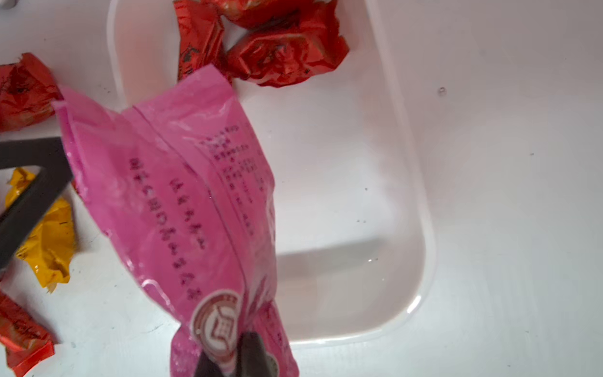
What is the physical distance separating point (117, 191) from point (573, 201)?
0.270 metres

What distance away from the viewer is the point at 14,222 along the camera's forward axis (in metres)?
0.116

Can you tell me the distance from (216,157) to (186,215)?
2.2 cm

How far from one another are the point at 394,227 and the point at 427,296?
0.161ft

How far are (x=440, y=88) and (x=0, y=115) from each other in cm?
37.1

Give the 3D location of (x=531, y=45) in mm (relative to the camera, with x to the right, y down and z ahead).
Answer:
(144, -87, 235)

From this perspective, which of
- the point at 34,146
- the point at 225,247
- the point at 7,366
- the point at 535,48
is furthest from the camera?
the point at 7,366

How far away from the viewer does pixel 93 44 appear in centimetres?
26.4

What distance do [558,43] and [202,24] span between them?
23.5 cm

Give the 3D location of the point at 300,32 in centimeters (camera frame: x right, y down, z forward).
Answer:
(-0.2, -9.9, 21.8)

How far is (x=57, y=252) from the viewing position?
0.259 m

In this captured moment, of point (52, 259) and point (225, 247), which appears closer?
point (225, 247)

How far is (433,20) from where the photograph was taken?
0.780 feet

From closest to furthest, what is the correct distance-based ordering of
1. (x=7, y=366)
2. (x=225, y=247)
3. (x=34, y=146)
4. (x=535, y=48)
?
(x=225, y=247) < (x=34, y=146) < (x=535, y=48) < (x=7, y=366)

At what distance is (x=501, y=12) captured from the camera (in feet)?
0.768

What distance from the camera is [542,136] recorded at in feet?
0.782

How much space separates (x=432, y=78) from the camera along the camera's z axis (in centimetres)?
24.1

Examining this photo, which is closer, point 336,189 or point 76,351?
point 336,189

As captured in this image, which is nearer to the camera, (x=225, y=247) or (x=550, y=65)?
(x=225, y=247)

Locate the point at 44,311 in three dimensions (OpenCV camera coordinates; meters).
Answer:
(-0.257, 0.116, 0.289)

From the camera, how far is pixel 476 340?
251 mm

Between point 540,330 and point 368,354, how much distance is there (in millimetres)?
109

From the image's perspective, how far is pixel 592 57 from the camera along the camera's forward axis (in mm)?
232
